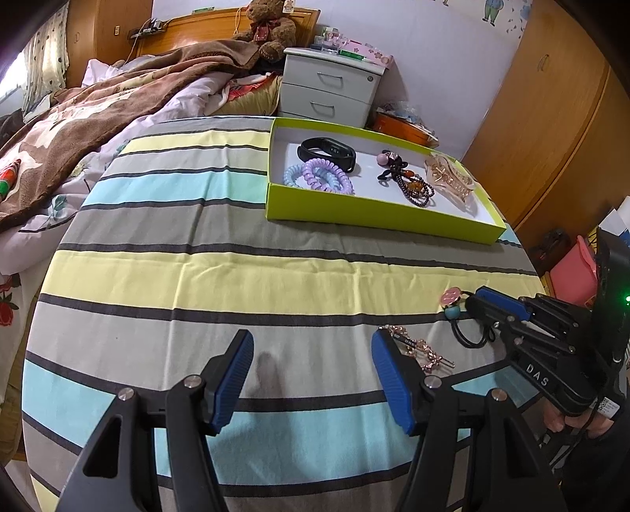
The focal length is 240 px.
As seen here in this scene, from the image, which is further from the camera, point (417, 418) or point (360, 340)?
point (360, 340)

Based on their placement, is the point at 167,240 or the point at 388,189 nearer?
the point at 167,240

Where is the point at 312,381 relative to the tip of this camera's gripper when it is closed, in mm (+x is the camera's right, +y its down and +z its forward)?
(1, 29, -2)

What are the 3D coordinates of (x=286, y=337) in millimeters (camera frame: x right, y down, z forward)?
(-15, 40, 141)

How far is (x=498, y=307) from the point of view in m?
0.149

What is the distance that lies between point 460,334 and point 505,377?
70mm

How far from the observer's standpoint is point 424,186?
0.250m

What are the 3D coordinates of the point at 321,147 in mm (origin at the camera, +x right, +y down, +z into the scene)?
(13, -150, 267)

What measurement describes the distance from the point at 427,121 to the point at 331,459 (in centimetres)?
152.5

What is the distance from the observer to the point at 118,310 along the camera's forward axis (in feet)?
0.403

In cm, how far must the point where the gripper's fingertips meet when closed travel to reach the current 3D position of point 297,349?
1.6

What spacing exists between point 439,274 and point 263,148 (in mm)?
233

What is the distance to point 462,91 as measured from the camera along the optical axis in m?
0.865

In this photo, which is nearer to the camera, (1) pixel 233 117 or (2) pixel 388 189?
(2) pixel 388 189

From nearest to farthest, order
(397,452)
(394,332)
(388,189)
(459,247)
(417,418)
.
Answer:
(417,418) < (397,452) < (394,332) < (459,247) < (388,189)

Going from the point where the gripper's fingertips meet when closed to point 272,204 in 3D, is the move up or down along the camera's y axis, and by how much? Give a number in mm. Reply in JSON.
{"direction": "up", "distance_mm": 85}

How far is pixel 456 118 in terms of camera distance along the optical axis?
1.002 m

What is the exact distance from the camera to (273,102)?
83.8cm

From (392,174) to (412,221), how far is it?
0.089 m

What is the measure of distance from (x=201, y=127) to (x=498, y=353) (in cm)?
43.9

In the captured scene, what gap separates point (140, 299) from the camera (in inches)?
5.18

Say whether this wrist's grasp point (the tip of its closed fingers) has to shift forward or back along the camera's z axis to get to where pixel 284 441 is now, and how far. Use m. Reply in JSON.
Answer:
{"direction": "back", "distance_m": 0.024}

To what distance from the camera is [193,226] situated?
0.566ft

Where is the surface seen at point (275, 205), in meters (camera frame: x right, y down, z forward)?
(-0.027, -0.050, 0.179)

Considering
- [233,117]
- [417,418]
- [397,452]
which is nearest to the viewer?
[417,418]

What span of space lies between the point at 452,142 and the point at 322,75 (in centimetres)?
89.5

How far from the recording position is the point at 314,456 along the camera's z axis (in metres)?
0.103
